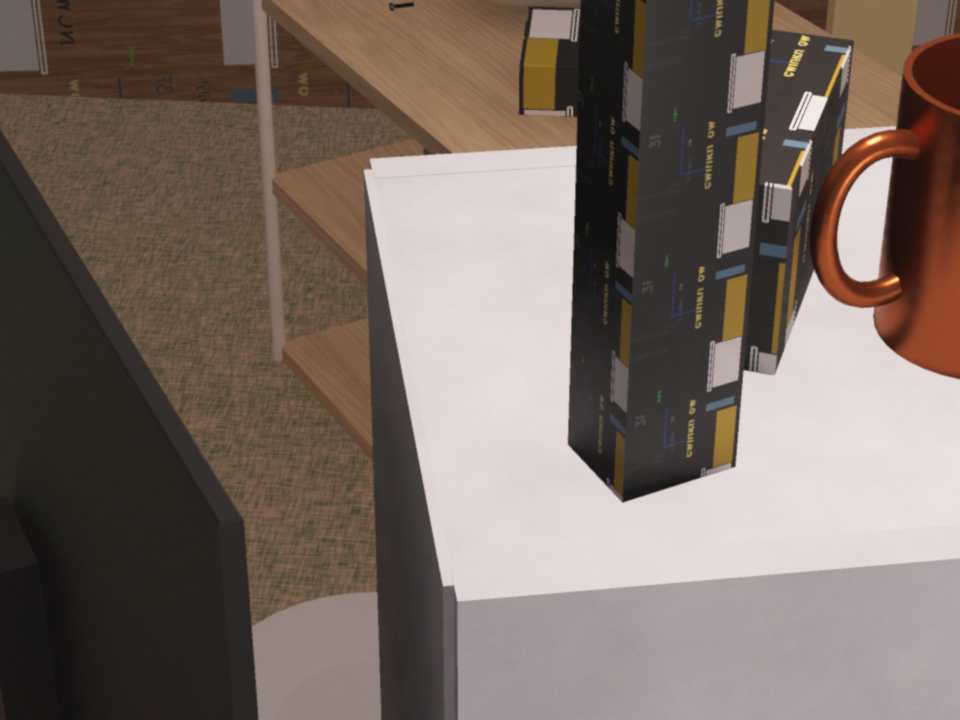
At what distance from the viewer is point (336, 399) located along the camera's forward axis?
153.8 centimetres

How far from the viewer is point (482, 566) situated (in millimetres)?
688

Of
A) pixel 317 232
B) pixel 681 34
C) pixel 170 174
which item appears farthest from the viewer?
pixel 170 174

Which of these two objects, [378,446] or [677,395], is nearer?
[677,395]

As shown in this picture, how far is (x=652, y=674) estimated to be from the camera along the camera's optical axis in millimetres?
701

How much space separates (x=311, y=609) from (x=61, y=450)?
504 mm

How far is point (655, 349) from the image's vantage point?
688mm

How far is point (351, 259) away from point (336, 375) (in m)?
0.158

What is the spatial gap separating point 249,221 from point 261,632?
1.821 ft

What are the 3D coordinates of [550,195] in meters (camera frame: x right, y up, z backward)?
(0.030, 0.069, -0.897)

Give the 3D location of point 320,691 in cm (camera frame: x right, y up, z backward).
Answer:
(-9.7, -20.1, -129.0)

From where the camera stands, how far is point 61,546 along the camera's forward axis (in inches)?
35.20

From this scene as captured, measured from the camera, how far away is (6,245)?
84.4 centimetres

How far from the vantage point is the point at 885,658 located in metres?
0.712

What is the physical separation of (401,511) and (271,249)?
0.734m

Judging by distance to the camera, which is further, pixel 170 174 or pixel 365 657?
pixel 170 174

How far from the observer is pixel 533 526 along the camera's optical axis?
2.317 feet
